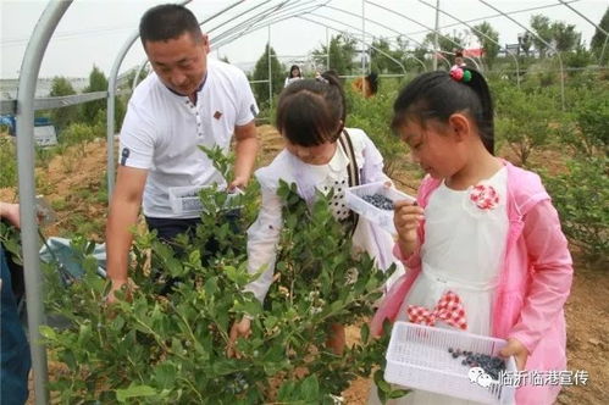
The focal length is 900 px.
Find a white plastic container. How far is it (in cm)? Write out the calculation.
Position in the image: (192, 199)
Endpoints: (170, 200), (243, 193)
Apparent span = √((243 − 170)² + (200 − 193)²) = 73 px
Physical span ≈ 19.7 cm
Distance = focal length × physical span / apparent span = 900 × 19.7 / 73 = 242.9 cm
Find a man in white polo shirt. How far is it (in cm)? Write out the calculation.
Position in the image: (175, 131)
Endpoints: (111, 299), (192, 14)
Apparent span = √((192 − 111)² + (299 − 14)²) = 296 px
Physical span ≈ 79.0 cm
Distance = focal length × physical span / apparent span = 900 × 79.0 / 296 = 240.2 cm
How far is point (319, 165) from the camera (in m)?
2.184
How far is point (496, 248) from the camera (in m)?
1.966
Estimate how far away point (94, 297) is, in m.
1.851
